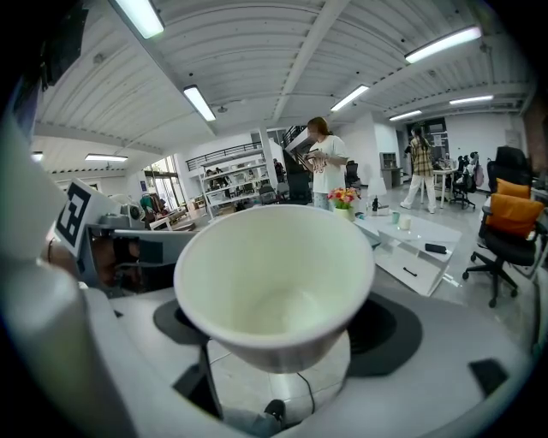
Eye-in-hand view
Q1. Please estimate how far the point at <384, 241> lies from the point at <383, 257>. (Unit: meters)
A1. 0.23m

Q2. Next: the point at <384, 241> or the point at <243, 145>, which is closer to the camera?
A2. The point at <384, 241>

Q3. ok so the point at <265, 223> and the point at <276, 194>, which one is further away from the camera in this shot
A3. The point at <276, 194>

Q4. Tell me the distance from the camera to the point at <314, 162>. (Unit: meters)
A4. 1.31m

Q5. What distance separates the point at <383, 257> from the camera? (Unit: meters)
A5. 1.01m

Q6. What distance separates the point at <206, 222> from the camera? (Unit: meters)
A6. 3.79m

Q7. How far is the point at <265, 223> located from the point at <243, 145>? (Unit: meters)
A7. 5.41m

